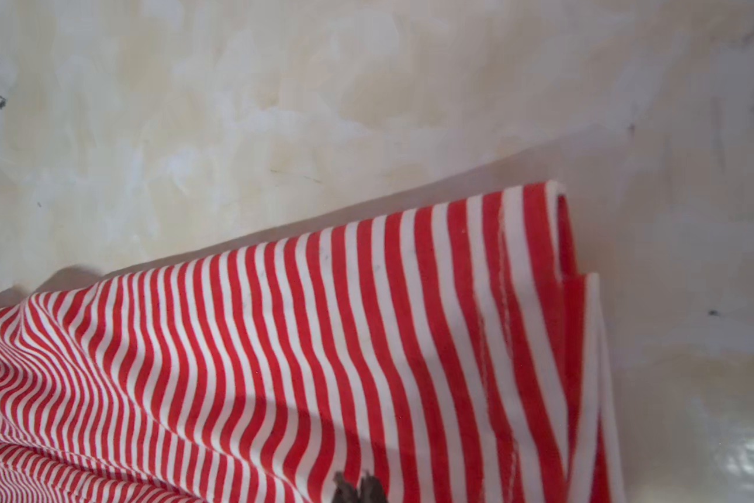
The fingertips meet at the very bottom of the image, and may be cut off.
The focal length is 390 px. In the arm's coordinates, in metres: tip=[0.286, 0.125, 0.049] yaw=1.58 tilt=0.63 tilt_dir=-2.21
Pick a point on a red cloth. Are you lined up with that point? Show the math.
Red cloth: at (237, 367)
Spot straight below the gripper: (403, 441)
Error right in the picture ~ -0.068 m
Error up in the picture ~ 0.012 m
Picture right, in the arm's axes = (cos(yaw), sin(yaw)) = (cos(1.58), sin(1.58)) = (-0.009, 1.000)
Picture up, in the arm's axes = (-sin(yaw), cos(yaw)) = (-1.000, -0.009)
Move = error right * picture right + error up * picture up = -0.068 * (-0.009, 1.000) + 0.012 * (-1.000, -0.009) = (-0.011, -0.068) m
New position = tip + move = (0.286, 0.125) + (-0.011, -0.068) = (0.275, 0.057) m
Distance to move = sqrt((-0.011)**2 + (-0.068)**2) = 0.069 m
Lined up (within 0.02 m)? 0.069 >= 0.02, so no
